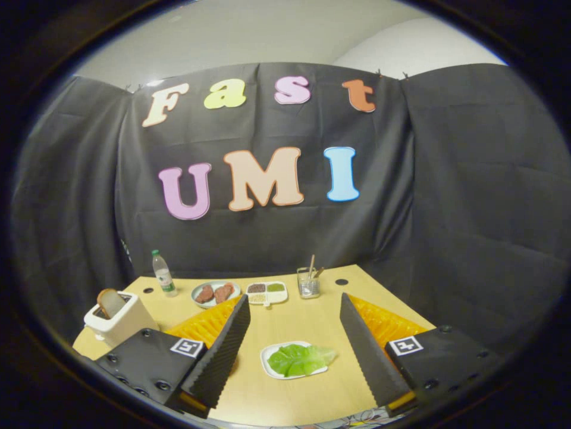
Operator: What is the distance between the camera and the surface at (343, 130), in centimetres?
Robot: The surface at (343, 130) sits about 89.3 centimetres away.
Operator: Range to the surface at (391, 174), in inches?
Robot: The depth is 34.8 inches.
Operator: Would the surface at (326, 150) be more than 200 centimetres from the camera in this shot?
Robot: no
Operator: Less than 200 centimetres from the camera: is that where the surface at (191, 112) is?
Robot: yes
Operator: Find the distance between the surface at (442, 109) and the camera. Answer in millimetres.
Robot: 590 millimetres.
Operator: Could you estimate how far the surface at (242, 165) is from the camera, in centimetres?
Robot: Depth: 89.2 centimetres.
